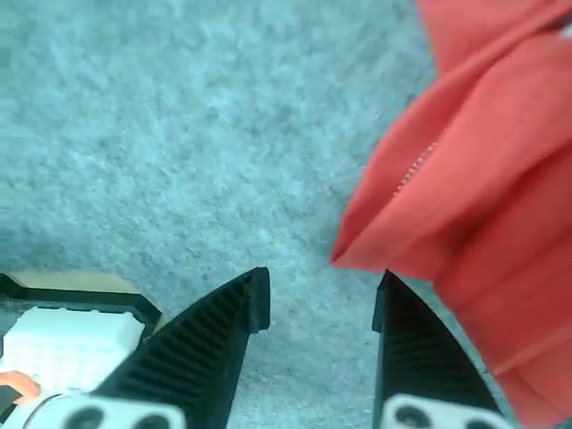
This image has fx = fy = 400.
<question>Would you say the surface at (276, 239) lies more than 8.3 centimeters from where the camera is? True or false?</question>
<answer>True</answer>
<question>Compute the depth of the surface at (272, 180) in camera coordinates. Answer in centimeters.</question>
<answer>12.7 centimeters</answer>
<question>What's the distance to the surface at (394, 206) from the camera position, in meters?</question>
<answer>0.121 meters</answer>
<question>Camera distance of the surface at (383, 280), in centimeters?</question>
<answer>12.9 centimeters</answer>
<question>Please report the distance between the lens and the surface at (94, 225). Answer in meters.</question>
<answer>0.149 meters</answer>
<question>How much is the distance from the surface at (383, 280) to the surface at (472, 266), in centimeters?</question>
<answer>2.7 centimeters</answer>
